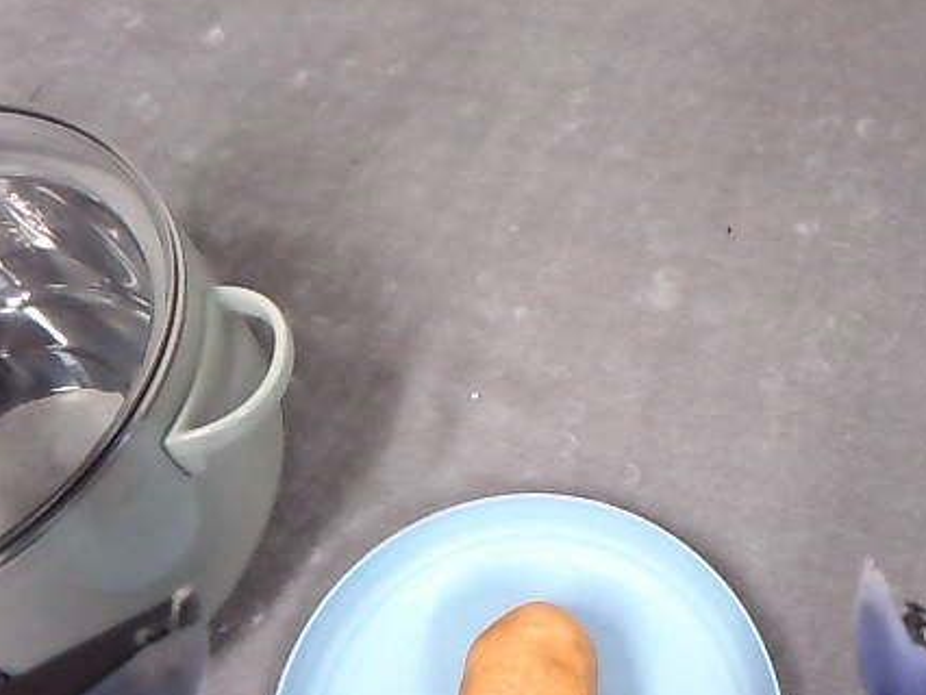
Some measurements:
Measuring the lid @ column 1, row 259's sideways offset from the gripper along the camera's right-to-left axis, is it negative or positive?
Positive.

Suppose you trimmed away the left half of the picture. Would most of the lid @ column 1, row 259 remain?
No.

